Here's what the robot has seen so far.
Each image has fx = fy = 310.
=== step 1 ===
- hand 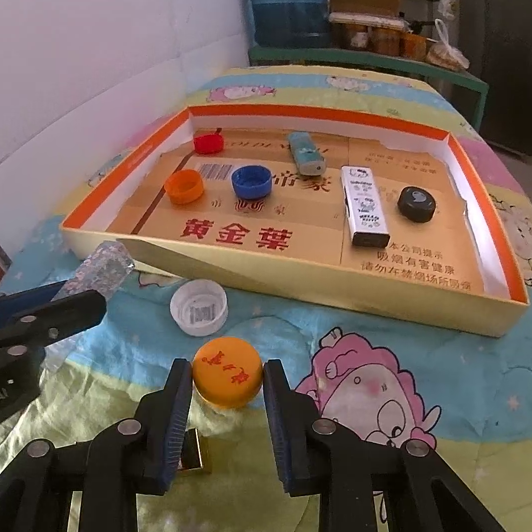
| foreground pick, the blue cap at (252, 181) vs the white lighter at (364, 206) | the white lighter |
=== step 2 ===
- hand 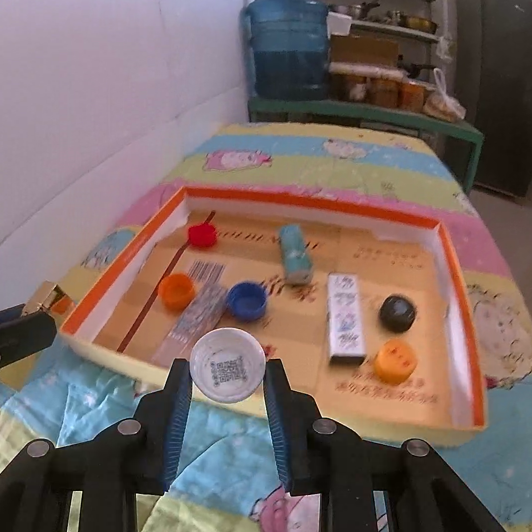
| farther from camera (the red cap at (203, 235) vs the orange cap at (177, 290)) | the red cap |
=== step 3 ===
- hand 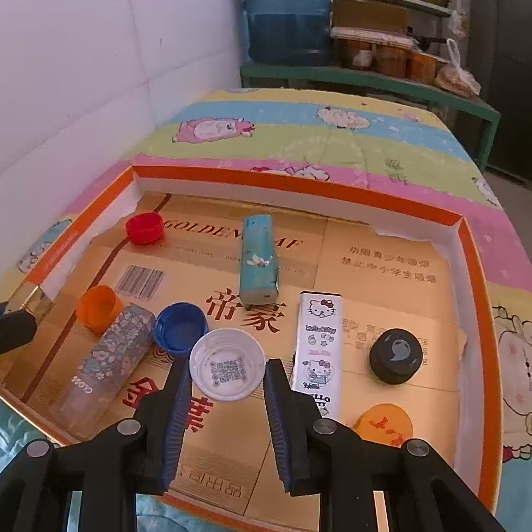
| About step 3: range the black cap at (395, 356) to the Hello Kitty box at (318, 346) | 0.043 m |
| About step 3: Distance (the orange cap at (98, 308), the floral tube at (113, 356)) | 0.047 m |
